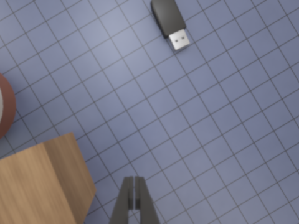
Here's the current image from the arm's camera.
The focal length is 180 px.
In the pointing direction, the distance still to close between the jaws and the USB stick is 62 millimeters.
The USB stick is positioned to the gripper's right.
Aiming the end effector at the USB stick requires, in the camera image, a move up.
